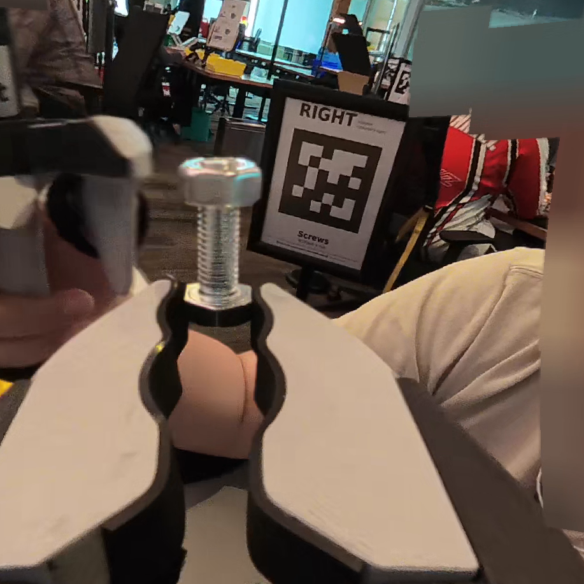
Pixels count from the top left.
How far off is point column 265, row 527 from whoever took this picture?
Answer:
0.069 m.
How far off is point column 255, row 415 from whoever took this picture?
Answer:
0.445 m.
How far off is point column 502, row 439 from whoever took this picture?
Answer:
0.397 m.
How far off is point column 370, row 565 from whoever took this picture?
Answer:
0.064 m.
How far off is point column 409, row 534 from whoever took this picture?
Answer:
0.068 m.
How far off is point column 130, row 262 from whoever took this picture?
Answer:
0.172 m.
